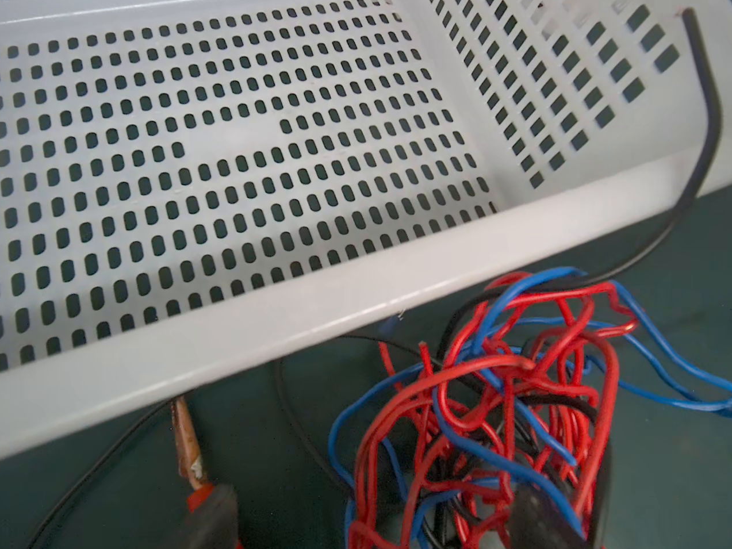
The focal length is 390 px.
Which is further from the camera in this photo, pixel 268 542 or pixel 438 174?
pixel 438 174

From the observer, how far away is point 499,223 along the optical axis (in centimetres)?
9.4

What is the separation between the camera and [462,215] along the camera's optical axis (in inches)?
8.58

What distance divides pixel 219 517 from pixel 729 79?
7.79 inches

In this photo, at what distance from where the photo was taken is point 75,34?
0.22 m

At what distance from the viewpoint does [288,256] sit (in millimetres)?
190

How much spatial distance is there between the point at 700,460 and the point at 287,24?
0.32 meters

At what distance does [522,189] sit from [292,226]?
0.13m

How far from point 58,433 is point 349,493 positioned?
0.12m

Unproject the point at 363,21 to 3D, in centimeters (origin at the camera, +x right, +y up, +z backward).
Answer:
(-0.1, 15.1, -25.5)

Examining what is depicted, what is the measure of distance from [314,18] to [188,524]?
0.865 ft

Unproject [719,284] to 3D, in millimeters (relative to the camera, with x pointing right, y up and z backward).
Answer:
(208, -6, -224)

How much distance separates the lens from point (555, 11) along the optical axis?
18.8 centimetres

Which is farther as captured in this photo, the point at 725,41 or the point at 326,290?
the point at 725,41

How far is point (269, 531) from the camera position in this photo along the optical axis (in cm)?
15.0

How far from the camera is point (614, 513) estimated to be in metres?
0.17

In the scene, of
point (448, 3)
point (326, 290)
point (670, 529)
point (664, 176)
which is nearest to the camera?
point (326, 290)

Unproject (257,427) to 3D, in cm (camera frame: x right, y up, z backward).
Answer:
(-4.6, -6.2, -16.4)

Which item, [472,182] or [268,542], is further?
[472,182]

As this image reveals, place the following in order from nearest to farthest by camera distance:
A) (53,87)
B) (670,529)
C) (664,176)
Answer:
(664,176)
(670,529)
(53,87)

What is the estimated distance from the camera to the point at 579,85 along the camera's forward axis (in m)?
0.19

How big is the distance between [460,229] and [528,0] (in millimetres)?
171

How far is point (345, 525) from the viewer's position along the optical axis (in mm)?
153
